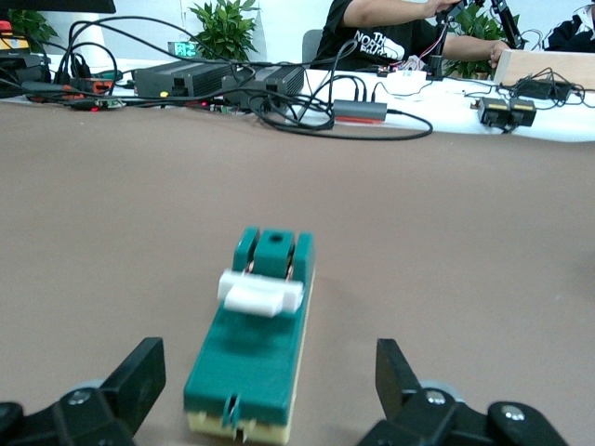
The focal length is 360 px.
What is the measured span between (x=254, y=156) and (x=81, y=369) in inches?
12.60

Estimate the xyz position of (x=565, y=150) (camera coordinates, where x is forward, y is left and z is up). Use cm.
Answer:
(51.8, -38.5, 11.1)

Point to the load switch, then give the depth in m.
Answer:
(256, 357), 0.160 m

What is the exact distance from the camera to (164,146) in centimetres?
47.8

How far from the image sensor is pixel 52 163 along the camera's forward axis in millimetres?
416

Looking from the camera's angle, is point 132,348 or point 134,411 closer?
point 134,411

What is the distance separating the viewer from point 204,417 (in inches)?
5.86

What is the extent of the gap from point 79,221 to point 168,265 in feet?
0.365

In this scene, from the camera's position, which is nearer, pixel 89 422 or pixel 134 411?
pixel 89 422

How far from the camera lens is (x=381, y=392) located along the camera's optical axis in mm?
140

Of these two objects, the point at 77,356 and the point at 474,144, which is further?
the point at 474,144

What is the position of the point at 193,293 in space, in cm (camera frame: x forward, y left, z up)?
(23.7, 7.0, -4.4)

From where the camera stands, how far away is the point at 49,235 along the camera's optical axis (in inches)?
11.39

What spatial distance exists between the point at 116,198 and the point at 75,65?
1.821 feet

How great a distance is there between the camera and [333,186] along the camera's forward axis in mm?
387

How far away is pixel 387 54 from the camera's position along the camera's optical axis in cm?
158.2

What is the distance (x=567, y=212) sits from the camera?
353 mm

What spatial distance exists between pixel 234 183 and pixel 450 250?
0.223 meters
